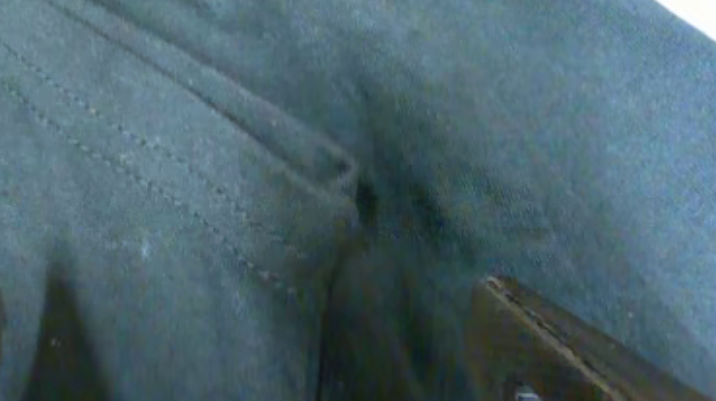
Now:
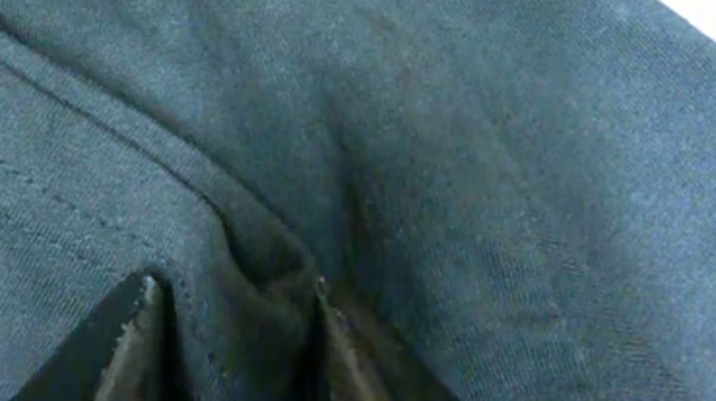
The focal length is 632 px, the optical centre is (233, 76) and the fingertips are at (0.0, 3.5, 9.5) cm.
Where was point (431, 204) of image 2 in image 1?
[434, 136]
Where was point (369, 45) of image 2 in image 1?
[382, 16]
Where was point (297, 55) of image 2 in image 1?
[327, 20]
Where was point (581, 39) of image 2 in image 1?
[565, 16]
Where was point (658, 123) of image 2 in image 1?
[632, 86]
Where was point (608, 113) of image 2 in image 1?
[589, 78]
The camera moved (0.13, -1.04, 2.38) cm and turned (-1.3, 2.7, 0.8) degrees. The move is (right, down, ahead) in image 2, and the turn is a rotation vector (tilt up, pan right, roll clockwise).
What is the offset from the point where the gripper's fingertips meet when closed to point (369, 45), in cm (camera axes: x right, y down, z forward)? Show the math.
Match in image 1: (382, 16)
Lens distortion: small
Without the rotation = (382, 16) rotated by (1.3, -2.7, -0.8) degrees = (350, 0)
Disparity in y = 0 - 45 = -45 px
Pixels from centre = 0 - 76 = -76 px
Depth = (focal length · move down - pixels from centre · move ahead) / disparity = (632 · (-1.04) - (-76) · 2.38) / (-45) = (-657.28 - (-180.88)) / (-45) = -476.4 / (-45) = 10.6 cm
Right of the camera = (x - centre x) · depth / focal length = (369 - 233) · 10.6 / 632 = 2.3 cm
Down from the camera = (y - centre y) · depth / focal length = (45 - 76) · 10.6 / 632 = -0.5 cm
From the fingertips = (right, down, depth) - fingertips = (2.3, -0.5, 10.6) - (0.0, 3.5, 9.5) = (2.3, -4.0, 1.1) cm
Would the fingertips close on that exact spot? no
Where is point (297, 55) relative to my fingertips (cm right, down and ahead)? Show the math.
Match in image 1: (327, 20)
Lens distortion: small
Without the rotation = (327, 20) rotated by (1.3, -2.7, -0.8) degrees = (296, 5)
Disparity in y = 5 - 55 = -50 px
Pixels from centre = 5 - 76 = -71 px
Depth = (focal length · move down - pixels from centre · move ahead) / disparity = (632 · (-1.04) - (-71) · 2.38) / (-50) = (-657.28 - (-168.98)) / (-50) = -488.3 / (-50) = 9.8 cm
Right of the camera = (x - centre x) · depth / focal length = (297 - 233) · 9.8 / 632 = 1.0 cm
Down from the camera = (y - centre y) · depth / focal length = (55 - 76) · 9.8 / 632 = -0.3 cm
From the fingertips = (right, down, depth) - fingertips = (1.0, -0.3, 9.8) - (0.0, 3.5, 9.5) = (1.0, -3.8, 0.3) cm
Would the fingertips close on that exact spot? no
